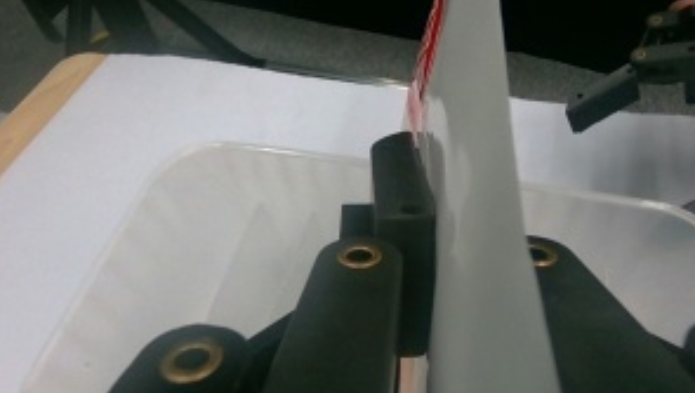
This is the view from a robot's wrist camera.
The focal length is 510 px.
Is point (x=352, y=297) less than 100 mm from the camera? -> yes
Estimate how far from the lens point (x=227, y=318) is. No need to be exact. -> ~269 mm
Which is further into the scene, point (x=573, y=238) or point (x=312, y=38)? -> point (x=312, y=38)
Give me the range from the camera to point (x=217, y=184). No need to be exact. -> ~253 mm
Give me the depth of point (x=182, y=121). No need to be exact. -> ~387 mm
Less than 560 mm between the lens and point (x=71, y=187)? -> yes
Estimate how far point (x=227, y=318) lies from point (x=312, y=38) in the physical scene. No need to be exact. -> ~1136 mm
